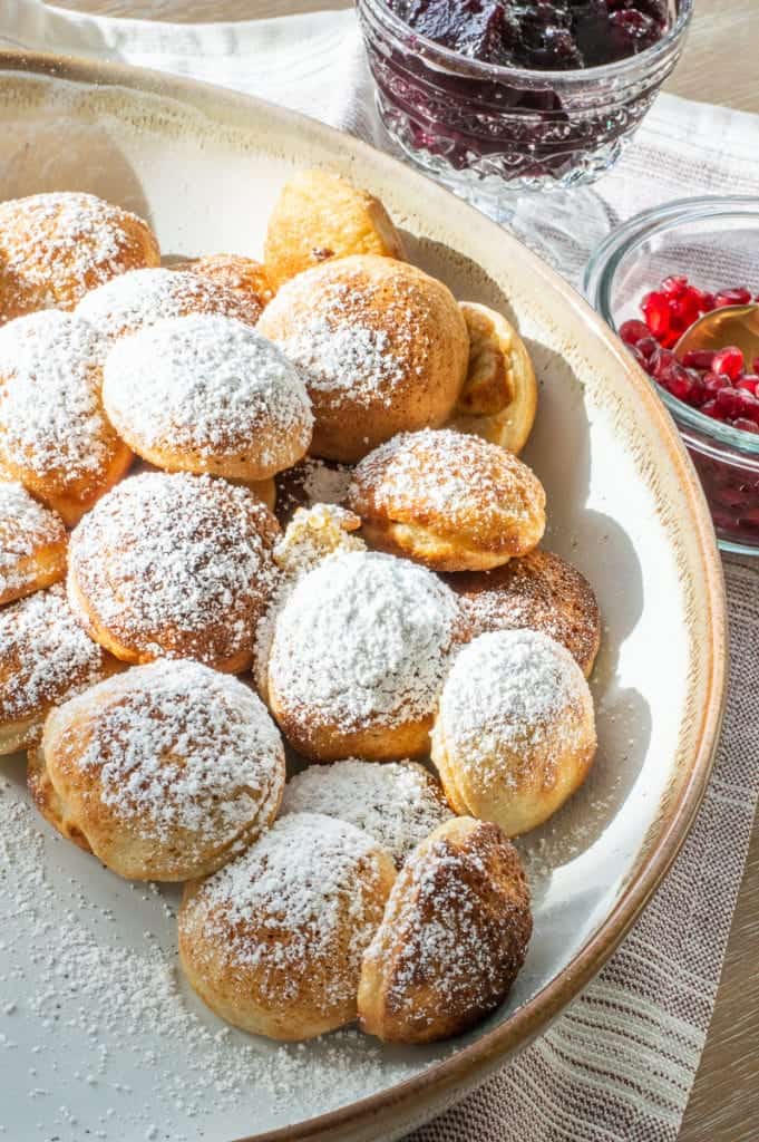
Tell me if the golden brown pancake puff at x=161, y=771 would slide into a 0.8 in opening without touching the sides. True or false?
False.

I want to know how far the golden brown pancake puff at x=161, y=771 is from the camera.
Roughly 0.336 m.

